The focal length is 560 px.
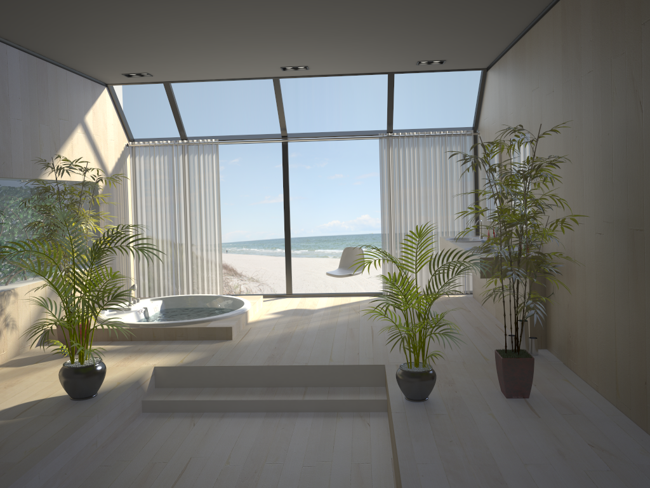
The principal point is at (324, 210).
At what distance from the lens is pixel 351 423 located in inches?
154

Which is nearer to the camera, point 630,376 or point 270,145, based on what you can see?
point 630,376

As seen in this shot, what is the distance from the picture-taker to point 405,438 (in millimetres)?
3035

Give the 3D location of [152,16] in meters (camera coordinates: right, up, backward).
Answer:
(-1.34, 1.51, -4.37)

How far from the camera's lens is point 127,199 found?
7354 mm

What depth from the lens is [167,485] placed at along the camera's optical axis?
123 inches

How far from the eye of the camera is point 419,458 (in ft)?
9.20

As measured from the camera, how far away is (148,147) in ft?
24.3

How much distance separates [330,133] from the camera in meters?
7.35

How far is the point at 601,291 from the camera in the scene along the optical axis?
3.57 metres

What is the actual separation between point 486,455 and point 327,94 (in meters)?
15.5

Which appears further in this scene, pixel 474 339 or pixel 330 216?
pixel 330 216

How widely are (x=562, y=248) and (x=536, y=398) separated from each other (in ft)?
3.96

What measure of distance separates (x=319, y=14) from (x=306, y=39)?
70 cm

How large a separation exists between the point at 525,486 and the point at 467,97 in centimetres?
1538

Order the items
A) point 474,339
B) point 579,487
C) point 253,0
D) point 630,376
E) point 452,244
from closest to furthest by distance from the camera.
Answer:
1. point 579,487
2. point 630,376
3. point 253,0
4. point 474,339
5. point 452,244

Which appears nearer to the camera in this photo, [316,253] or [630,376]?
[630,376]

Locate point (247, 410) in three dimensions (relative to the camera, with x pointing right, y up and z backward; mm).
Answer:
(-576, -1484, -4163)

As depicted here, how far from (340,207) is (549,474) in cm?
1509

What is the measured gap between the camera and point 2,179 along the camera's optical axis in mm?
4876

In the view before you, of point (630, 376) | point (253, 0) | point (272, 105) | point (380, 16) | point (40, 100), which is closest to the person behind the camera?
point (630, 376)

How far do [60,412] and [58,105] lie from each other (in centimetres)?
336

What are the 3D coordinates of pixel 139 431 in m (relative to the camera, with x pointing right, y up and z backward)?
(-1.28, -1.52, -3.87)
